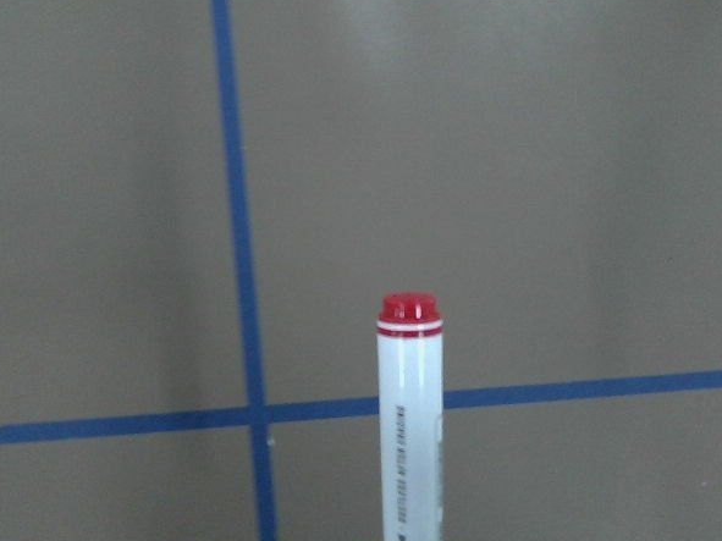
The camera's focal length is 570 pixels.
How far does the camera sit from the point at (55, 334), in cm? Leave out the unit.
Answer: 30.2
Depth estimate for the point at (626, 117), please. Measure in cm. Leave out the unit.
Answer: 32.6
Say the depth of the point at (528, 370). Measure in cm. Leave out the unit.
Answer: 31.1
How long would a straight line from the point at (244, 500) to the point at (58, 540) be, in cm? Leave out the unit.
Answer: 9.7
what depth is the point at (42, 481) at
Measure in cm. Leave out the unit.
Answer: 29.5
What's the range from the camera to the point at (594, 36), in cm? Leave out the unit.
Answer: 33.0
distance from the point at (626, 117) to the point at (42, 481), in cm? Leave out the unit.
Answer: 37.7
